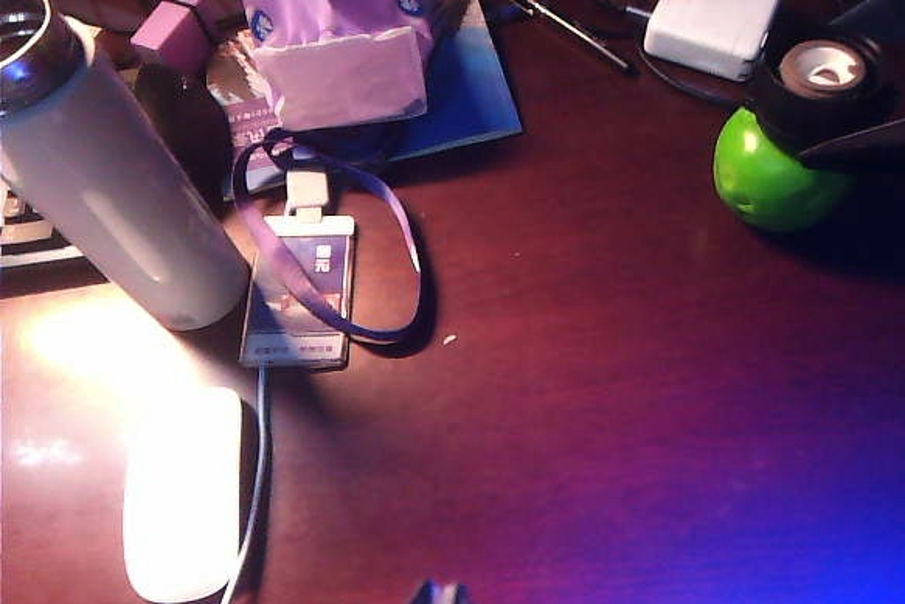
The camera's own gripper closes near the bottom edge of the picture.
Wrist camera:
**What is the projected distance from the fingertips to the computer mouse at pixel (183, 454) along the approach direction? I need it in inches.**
9.0 inches more.

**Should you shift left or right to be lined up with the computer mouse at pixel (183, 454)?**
It's left for the computer mouse at pixel (183, 454).

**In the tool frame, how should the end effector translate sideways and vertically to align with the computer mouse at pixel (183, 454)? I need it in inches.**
You'd move 6.6 inches to the left and 6.7 inches down.

